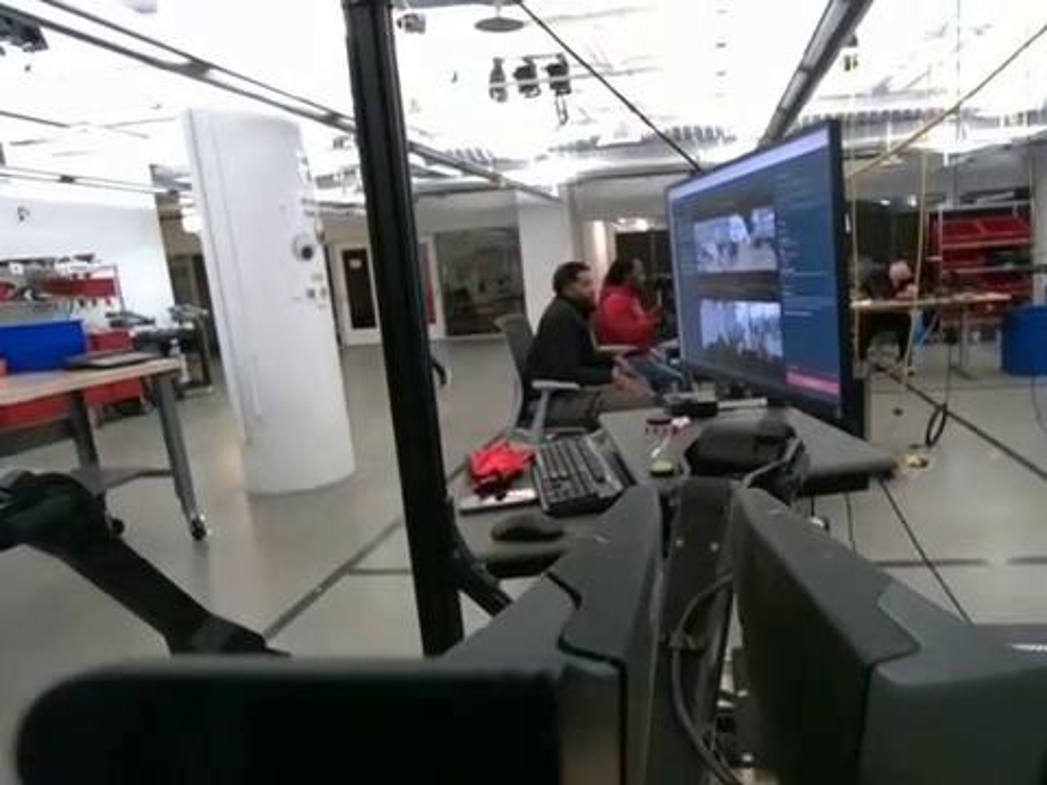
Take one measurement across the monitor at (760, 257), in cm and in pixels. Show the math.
Actual span ≈ 41.6 cm
Edges: (751, 153), (772, 396)
Apparent span = sqrt((772 - 751)^2 + (396 - 153)^2) = 244 px
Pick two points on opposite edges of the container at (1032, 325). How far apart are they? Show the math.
Actual span ≈ 61.0 cm
Edges: (1036, 306), (1036, 376)
Apparent span = 376 - 306 = 70 px
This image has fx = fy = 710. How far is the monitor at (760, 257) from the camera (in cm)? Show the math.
Depth = focal length * actual span / apparent span = 710 * 41.6 / 244 = 121.0 cm
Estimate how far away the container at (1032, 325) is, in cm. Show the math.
Depth = focal length * actual span / apparent span = 710 * 61.0 / 70 = 618.7 cm
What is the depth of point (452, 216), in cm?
574.4
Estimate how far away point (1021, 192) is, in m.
5.764
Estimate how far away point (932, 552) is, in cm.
326.5
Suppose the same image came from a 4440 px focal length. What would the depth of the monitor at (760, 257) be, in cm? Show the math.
Depth = focal length * actual span / apparent span = 4440 * 41.6 / 244 = 757.0 cm
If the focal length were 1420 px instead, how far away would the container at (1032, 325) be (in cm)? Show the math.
Depth = focal length * actual span / apparent span = 1420 * 61.0 / 70 = 1237.4 cm
